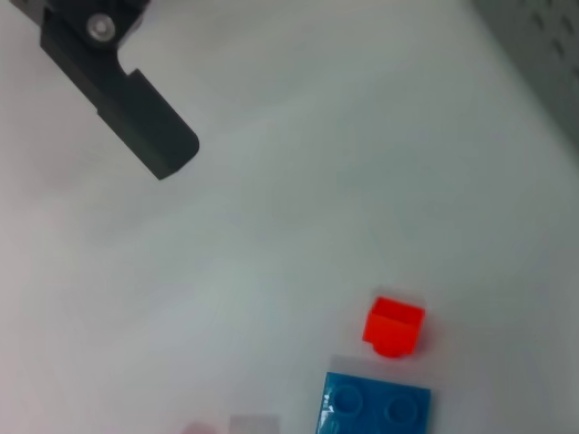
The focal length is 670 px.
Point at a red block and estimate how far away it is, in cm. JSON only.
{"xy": [394, 321], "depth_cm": 19.5}
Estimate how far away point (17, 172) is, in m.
0.229
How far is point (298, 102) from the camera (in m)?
0.229
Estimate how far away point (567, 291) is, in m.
0.206
